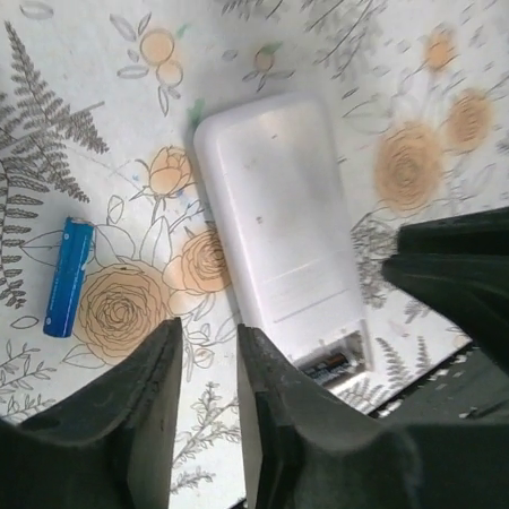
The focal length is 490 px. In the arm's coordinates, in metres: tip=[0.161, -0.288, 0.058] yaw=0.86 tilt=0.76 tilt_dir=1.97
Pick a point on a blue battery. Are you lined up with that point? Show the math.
Blue battery: at (79, 231)
Spot straight below the gripper: (162, 299)
Gap right in the picture: about -0.032 m
Gap up in the picture: about 0.030 m
Picture right, in the arm's axes = (cos(yaw), sin(yaw)) = (cos(0.86), sin(0.86)) = (0.652, 0.758)
Picture up, in the arm's axes = (-sin(yaw), cos(yaw)) = (-0.758, 0.652)
Move = gap right * picture right + gap up * picture up = -0.032 * (0.652, 0.758) + 0.030 * (-0.758, 0.652) = (-0.044, -0.005) m
New position = tip + move = (0.161, -0.288) + (-0.044, -0.005) = (0.117, -0.293) m
Length of the move = sqrt((-0.044)^2 + (-0.005)^2) = 0.044 m
Lined up (within 0.02 m)? 0.044 >= 0.02, so no
